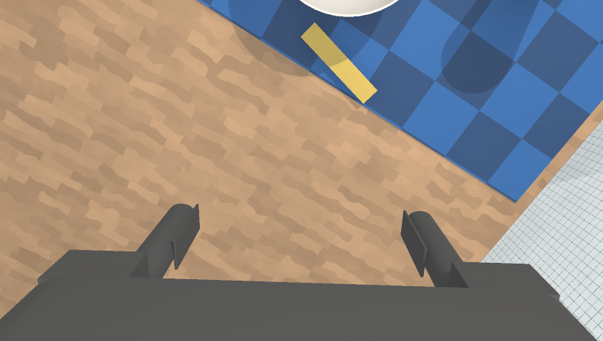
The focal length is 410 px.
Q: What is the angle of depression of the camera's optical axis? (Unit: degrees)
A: 72
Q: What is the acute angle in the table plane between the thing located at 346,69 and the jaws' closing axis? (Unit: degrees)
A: 44
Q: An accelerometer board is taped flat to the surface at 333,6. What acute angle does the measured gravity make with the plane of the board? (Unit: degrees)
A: 26
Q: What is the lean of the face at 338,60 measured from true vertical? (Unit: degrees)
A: 90
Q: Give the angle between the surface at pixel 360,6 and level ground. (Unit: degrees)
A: 65
